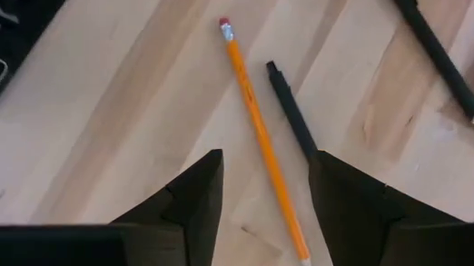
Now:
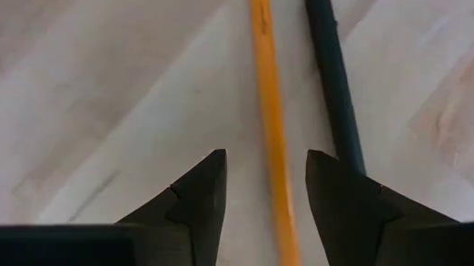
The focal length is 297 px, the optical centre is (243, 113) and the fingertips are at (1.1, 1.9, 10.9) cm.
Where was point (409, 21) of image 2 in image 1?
[332, 75]
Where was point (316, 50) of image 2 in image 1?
[282, 103]
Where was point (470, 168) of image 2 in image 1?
[388, 151]
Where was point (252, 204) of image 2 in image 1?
[264, 197]
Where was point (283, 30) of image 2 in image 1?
[261, 96]
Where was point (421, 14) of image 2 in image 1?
[338, 70]
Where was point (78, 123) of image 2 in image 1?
[160, 171]
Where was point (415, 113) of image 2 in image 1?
[348, 127]
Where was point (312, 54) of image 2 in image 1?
[280, 106]
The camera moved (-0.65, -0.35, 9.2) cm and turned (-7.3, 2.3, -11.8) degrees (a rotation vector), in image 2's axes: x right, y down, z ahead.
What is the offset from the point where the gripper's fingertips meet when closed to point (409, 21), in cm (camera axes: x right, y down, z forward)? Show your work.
Same point in image 1: (332, 75)
Lens distortion: small
With the camera's turn undone = (332, 75) rotated by (7.3, -2.3, 11.8) degrees = (331, 55)
Disparity in x = 331 - 409 = -78 px
Pixels from centre = 331 - 243 = 88 px
Depth = (focal length * move right - pixels from centre * move ahead) / disparity = (297 * (-0.65) - 88 * 9.2) / (-78) = (-193.05 - 809.6) / (-78) = -1002.65 / (-78) = 12.9 cm
Right of the camera ~ 7.4 cm
Down from the camera ~ -4.0 cm
From the fingertips = (right, down, depth) - fingertips = (7.4, -4.0, 12.9) - (1.1, 1.9, 10.9) = (6.3, -5.9, 2.0) cm
Between the fingers? no
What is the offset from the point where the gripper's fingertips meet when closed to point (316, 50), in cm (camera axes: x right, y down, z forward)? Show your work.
Same point in image 1: (282, 103)
Lens distortion: small
With the camera's turn undone = (282, 103) rotated by (7.3, -2.3, 11.8) degrees = (275, 72)
Disparity in x = 275 - 316 = -41 px
Pixels from centre = 275 - 243 = 32 px
Depth = (focal length * move right - pixels from centre * move ahead) / disparity = (297 * (-0.65) - 32 * 9.2) / (-41) = (-193.05 - 294.4) / (-41) = -487.45 / (-41) = 11.9 cm
Right of the camera = (x - centre x) * depth / focal length = (316 - 243) * 11.9 / 297 = 2.9 cm
Down from the camera = (y - centre y) * depth / focal length = (50 - 113) * 11.9 / 297 = -2.5 cm
From the fingertips = (right, down, depth) - fingertips = (2.9, -2.5, 11.9) - (1.1, 1.9, 10.9) = (1.8, -4.4, 1.0) cm
Between the fingers? no
